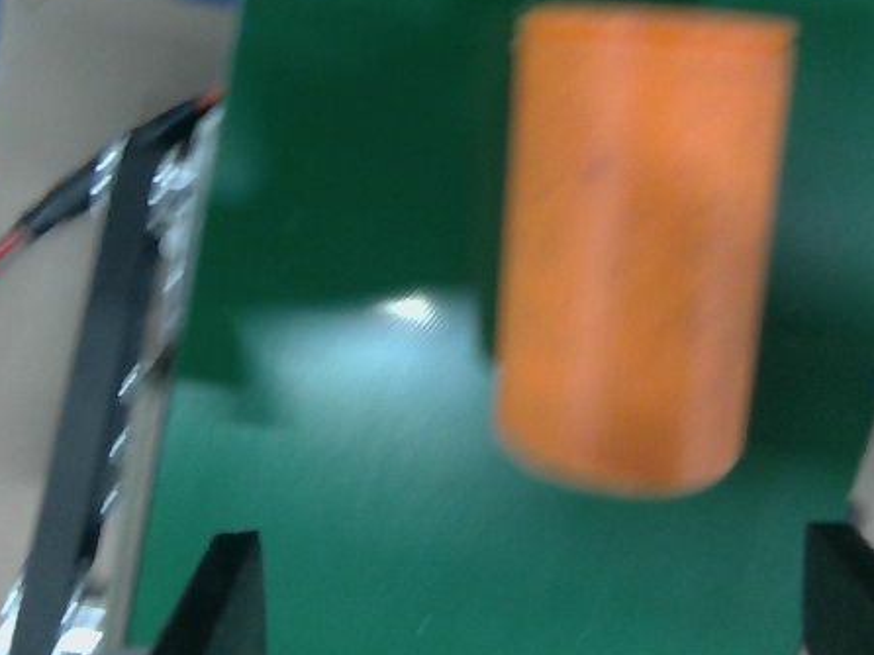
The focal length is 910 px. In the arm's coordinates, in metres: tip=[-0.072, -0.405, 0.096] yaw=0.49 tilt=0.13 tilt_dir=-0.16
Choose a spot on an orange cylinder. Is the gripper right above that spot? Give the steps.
Orange cylinder: pixel (637, 251)
Going straight down, the gripper lands at: (499, 465)
Offset right in the image ≈ 0.020 m
Offset up in the image ≈ 0.053 m
Image right, in the arm's axes = (cos(yaw), sin(yaw)) = (cos(0.49), sin(0.49)) = (0.882, 0.471)
Image up, in the arm's axes = (-sin(yaw), cos(yaw)) = (-0.471, 0.882)
Move = offset right × image right + offset up × image up = 0.020 × (0.882, 0.471) + 0.053 × (-0.471, 0.882) = (-0.007, 0.056) m
Goal = tip + move = (-0.072, -0.405) + (-0.007, 0.056) = (-0.079, -0.349) m
Length of the move = √((-0.007)² + 0.056²) = 0.056 m
Lined up (within 0.02 m)? 0.056 ≥ 0.02, so no
